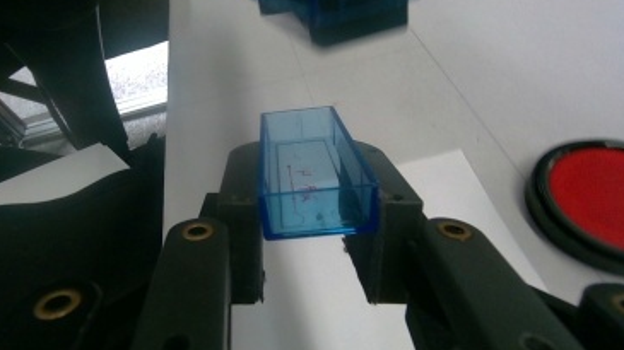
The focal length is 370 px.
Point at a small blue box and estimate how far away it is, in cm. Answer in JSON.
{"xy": [298, 140], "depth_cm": 13.1}
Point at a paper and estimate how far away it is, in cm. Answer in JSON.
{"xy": [57, 180], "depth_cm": 28.0}
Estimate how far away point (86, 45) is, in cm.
37.7
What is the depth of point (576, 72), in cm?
23.1
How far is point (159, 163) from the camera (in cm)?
29.8
